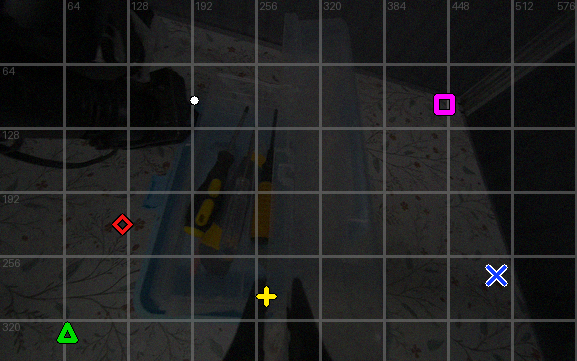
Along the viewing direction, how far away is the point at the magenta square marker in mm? 534 millimeters.
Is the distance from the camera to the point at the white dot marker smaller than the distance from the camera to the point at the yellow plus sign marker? No.
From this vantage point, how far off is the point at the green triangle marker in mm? 234 millimeters.
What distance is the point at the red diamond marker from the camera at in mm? 287 millimeters.
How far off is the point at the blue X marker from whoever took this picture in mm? 364 millimeters.
